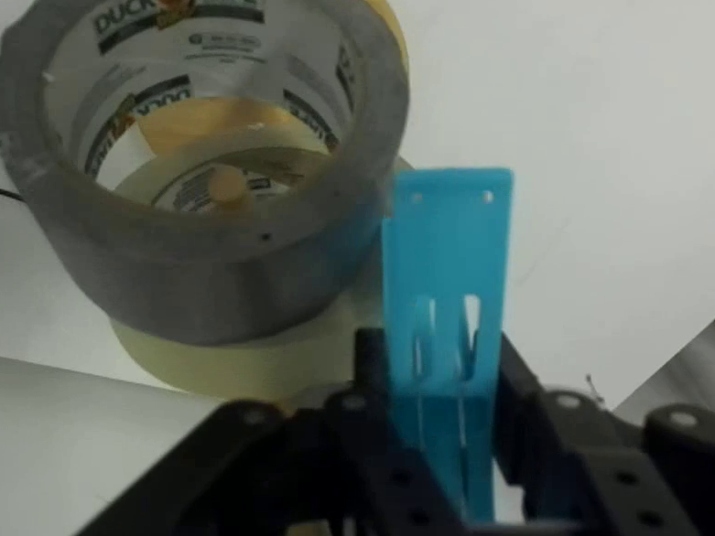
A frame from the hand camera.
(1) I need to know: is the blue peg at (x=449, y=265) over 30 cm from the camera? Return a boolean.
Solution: false
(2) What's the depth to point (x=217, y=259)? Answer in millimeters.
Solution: The camera is 137 mm from point (x=217, y=259).
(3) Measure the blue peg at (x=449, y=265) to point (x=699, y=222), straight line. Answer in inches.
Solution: It's about 17.3 in.
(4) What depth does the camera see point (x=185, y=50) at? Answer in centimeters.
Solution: I'd estimate 18.1 cm.
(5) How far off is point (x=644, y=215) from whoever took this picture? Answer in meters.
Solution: 0.502 m or so.
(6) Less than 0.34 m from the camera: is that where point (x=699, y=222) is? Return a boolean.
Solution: false
